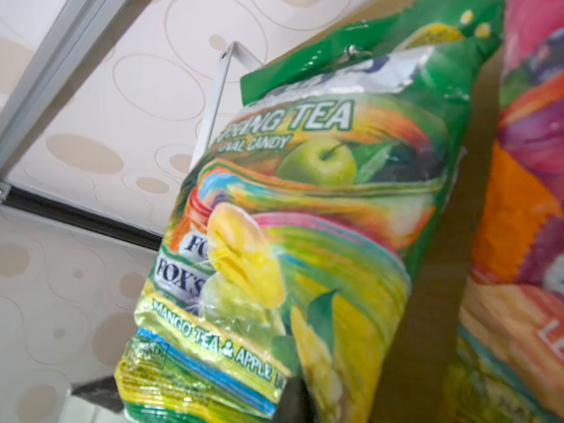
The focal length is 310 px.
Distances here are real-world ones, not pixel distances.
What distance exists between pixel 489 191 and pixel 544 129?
0.02 m

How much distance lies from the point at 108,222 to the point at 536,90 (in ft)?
2.70

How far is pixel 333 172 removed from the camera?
3.31 inches

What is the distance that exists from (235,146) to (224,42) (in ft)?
0.90

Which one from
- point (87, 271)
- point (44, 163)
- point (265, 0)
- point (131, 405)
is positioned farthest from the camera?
point (87, 271)

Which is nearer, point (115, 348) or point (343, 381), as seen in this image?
point (343, 381)

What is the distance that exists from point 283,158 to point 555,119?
0.221 feet

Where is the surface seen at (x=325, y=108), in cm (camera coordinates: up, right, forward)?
(2.9, 1.4, 9.3)

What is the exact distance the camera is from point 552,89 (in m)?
0.06

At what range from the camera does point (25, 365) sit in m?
0.63

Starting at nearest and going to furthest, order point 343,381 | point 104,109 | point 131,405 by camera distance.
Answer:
point 343,381 → point 131,405 → point 104,109

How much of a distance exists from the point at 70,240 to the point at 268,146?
0.77m

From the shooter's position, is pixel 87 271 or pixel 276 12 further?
pixel 87 271

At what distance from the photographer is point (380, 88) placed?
0.277 ft

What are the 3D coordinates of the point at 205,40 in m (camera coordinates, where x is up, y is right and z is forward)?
(0.169, -0.078, 0.342)

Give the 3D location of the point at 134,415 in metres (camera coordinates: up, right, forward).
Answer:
(-0.074, -0.056, 0.129)

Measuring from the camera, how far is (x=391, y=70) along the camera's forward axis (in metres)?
0.09

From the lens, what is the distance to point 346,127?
86 mm

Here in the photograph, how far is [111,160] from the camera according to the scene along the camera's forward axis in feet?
1.84

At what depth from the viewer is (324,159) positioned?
0.284 feet

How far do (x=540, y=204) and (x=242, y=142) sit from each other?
89mm

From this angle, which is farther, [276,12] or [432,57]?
[276,12]

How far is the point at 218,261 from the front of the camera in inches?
4.33
